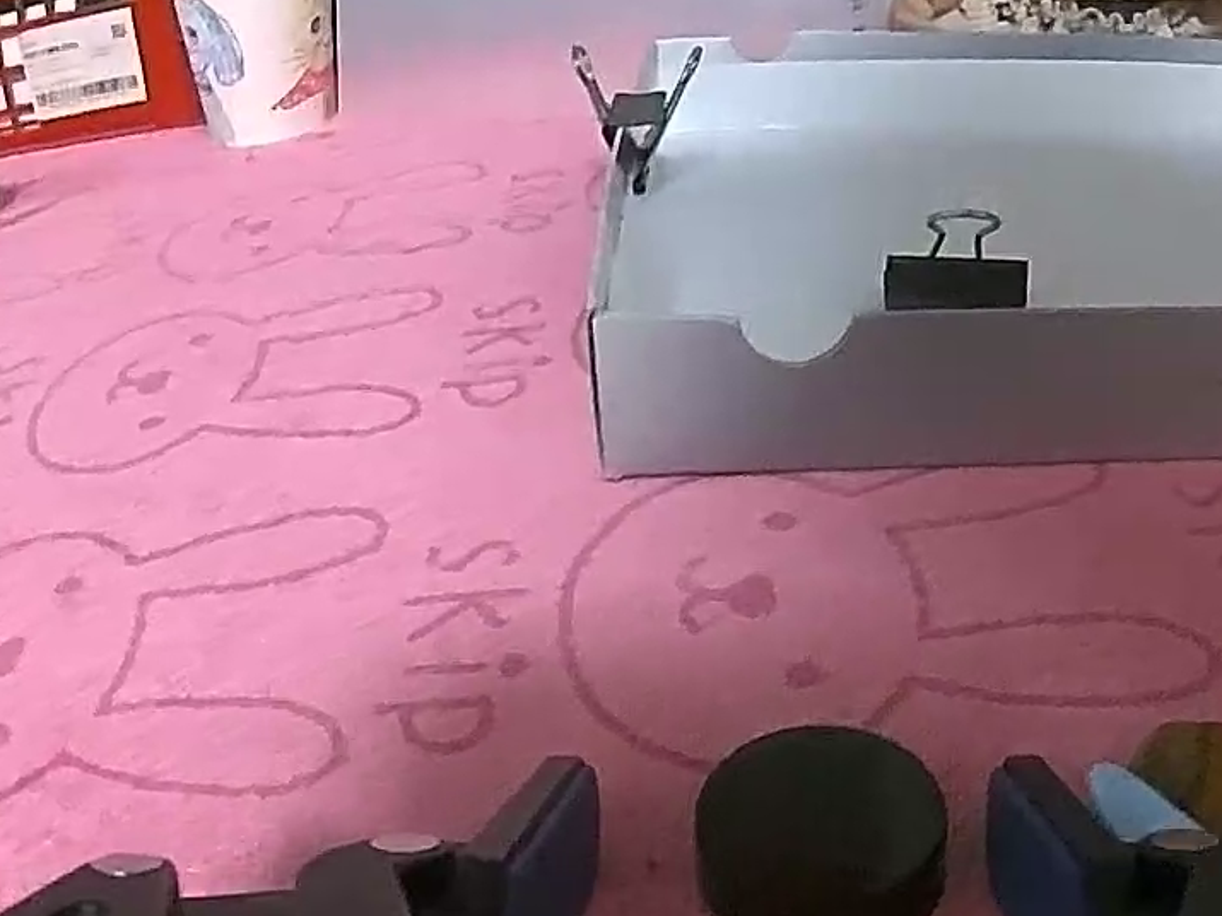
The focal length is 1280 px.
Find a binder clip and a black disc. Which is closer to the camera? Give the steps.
Binder clip: at (927, 275), depth: about 29.5 cm
Black disc: at (822, 831), depth: about 15.8 cm
Compare the depths: 15.8 < 29.5
Answer: black disc
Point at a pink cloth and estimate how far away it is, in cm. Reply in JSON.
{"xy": [233, 546], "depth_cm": 23.4}
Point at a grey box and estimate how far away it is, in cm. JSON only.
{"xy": [1212, 214], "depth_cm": 36.6}
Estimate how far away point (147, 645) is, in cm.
20.8
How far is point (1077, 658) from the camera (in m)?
0.205
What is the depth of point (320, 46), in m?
0.468
